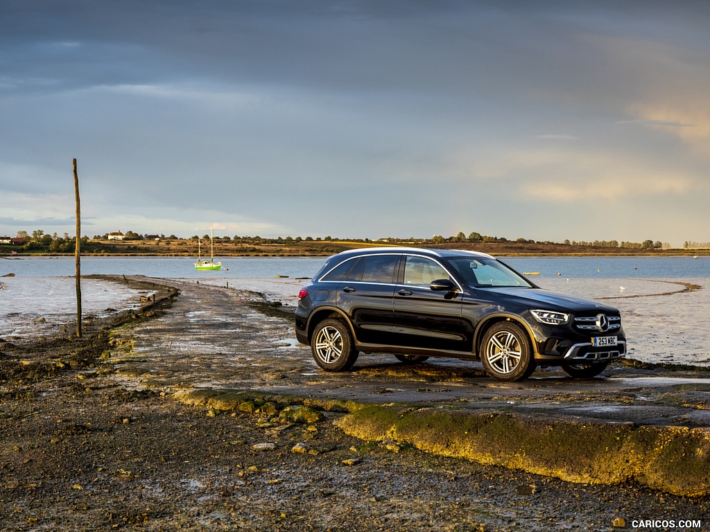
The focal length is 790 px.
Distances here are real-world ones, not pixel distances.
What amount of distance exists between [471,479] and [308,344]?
23.9ft

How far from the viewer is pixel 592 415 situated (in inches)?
298

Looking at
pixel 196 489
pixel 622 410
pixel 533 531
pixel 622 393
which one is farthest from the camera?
pixel 622 393

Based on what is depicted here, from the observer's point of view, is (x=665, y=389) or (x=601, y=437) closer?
(x=601, y=437)

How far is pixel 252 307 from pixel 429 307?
18.8 metres

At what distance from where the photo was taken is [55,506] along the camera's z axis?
18.7 feet

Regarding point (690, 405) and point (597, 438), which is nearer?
point (597, 438)

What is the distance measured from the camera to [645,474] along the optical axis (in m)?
6.13

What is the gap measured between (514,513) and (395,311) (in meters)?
7.03

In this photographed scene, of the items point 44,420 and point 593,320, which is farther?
point 593,320

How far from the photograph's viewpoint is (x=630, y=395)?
375 inches

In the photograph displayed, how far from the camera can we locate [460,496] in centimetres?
579

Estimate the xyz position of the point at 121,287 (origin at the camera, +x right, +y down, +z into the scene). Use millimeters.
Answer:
(-15227, 1425, 51344)

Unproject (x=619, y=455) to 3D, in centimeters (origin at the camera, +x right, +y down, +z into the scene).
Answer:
(214, 154, 638)

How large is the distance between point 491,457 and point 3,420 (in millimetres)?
5572

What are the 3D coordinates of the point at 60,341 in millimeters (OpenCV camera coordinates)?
(-6647, 1715, 17766)

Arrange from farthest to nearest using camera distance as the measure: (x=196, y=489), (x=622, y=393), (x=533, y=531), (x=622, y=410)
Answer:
(x=622, y=393) > (x=622, y=410) > (x=196, y=489) > (x=533, y=531)

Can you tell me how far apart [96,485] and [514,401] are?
4.71 meters

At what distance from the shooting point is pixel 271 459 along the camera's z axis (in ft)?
22.9

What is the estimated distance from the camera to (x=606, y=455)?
21.1 feet

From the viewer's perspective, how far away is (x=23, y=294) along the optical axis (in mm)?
43750

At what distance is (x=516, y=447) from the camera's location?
6887 mm

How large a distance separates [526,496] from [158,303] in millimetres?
27991
